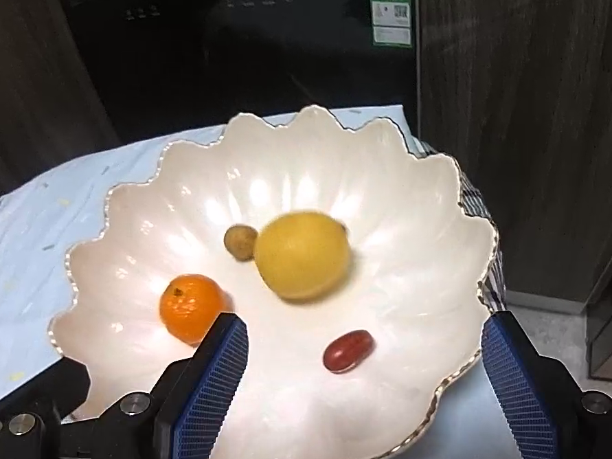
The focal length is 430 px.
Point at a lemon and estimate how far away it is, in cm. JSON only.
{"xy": [302, 252], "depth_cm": 25.2}
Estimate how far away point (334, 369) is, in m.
0.239
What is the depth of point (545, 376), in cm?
8.3
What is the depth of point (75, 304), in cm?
23.2
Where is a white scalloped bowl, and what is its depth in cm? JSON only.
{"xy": [298, 422], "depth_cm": 22.1}
